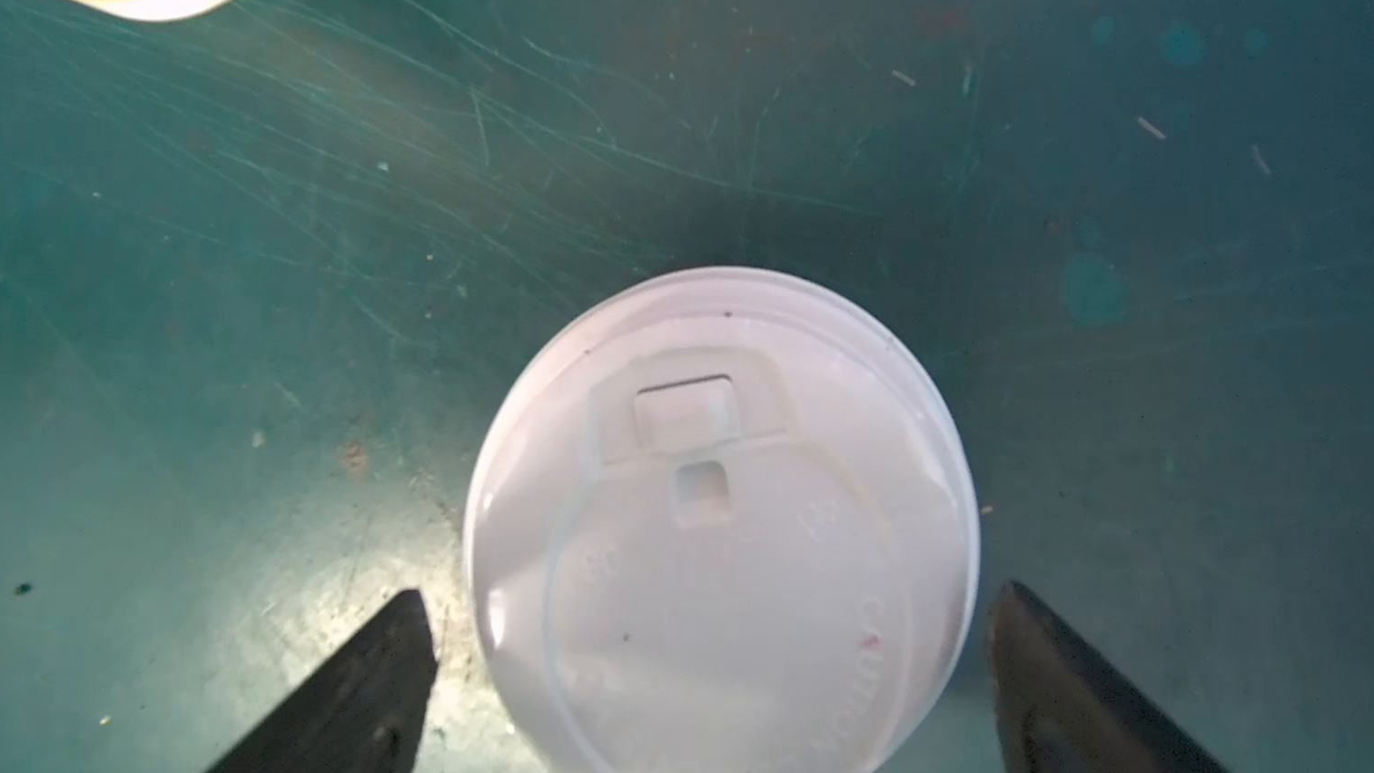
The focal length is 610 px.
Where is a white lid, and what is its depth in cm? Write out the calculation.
Location: (722, 524)
Edges: (519, 726), (922, 369)
Span in pixels = √((922 - 519)² + (726 - 369)²) = 538 px
Actual span ≈ 8.7 cm
Depth = focal length · actual span / span in pixels = 610 · 8.7 / 538 = 9.9 cm
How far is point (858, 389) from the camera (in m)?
0.106
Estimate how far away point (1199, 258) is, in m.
0.117
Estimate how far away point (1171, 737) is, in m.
0.067
